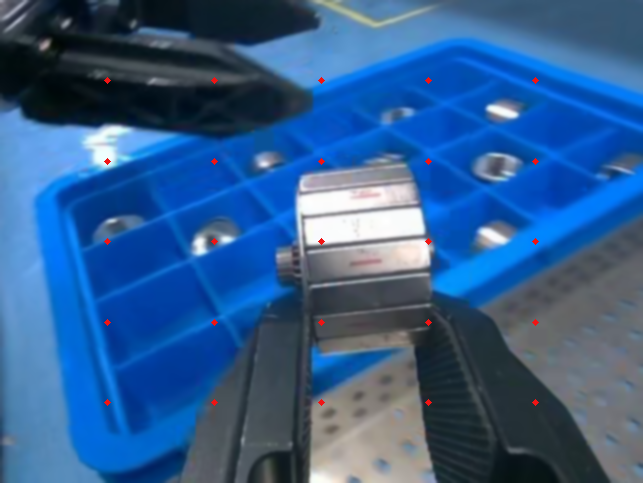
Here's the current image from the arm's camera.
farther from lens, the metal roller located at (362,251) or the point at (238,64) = point at (238,64)
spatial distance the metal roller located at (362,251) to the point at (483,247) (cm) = 21.3
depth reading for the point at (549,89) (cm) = 35.3
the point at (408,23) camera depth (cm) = 70.3
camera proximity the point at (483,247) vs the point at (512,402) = point at (512,402)
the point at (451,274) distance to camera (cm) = 22.1
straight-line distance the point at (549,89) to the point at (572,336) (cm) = 19.4
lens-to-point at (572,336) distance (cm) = 24.5
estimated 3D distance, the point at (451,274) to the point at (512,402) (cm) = 15.9
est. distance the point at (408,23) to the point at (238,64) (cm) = 64.3
